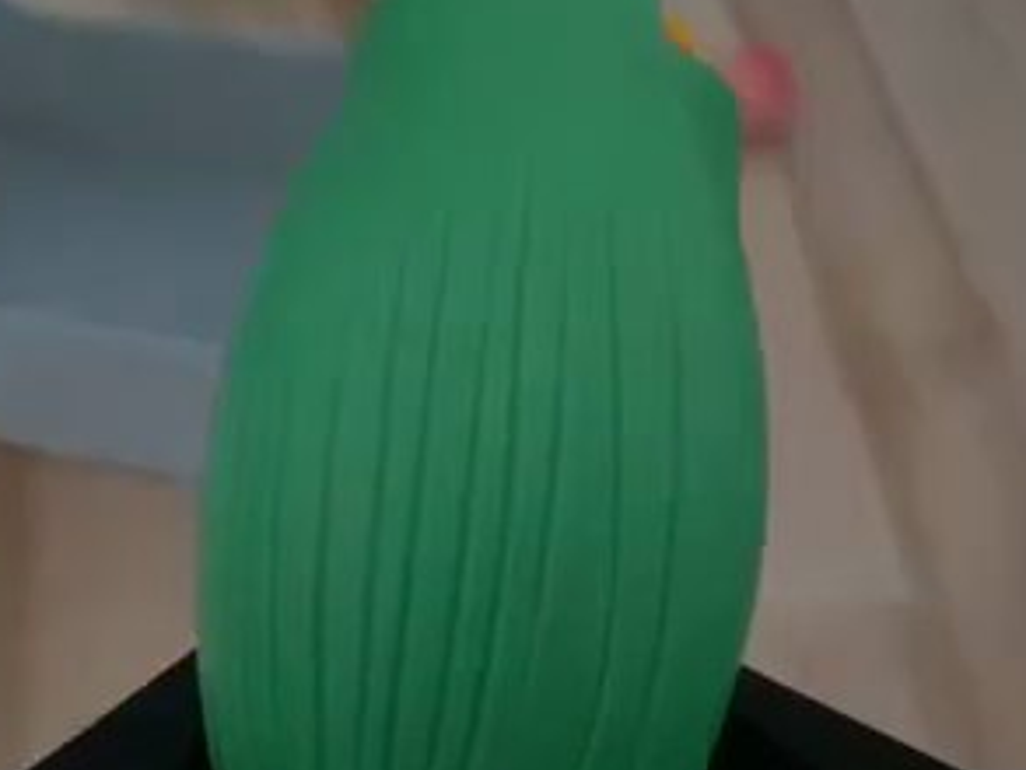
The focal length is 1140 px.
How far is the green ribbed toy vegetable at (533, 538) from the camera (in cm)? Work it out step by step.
Actual span ≈ 3.8 cm
Opposite edges: (203, 528), (756, 546)
Span in pixels = √((756 − 203)² + (546 − 528)²) = 553 px
Distance = focal length × actual span ÷ span in pixels = 1140 × 3.8 ÷ 553 = 7.8 cm
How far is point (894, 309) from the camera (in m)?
0.358
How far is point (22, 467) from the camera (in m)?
0.357
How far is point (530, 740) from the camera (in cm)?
7.4
